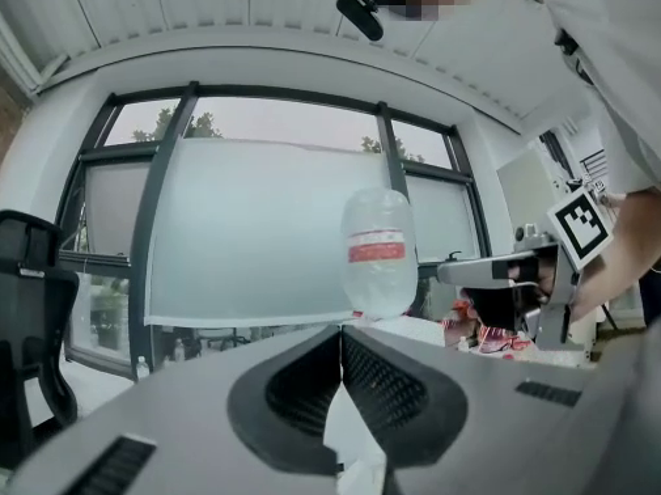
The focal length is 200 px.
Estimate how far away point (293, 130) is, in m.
1.481
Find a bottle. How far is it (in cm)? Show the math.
Position in the image: (377, 223)
Edges: (376, 188), (382, 317)
Apparent size = √((382 - 376)² + (317 - 188)²) = 129 px
Physical size ≈ 43.0 cm
Distance from the camera = focal length · physical size / apparent size = 200 · 43.0 / 129 = 66.7 cm
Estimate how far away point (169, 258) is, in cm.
101.8
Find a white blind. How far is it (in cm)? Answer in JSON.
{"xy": [246, 241], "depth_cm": 116.1}
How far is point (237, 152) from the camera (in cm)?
128.7
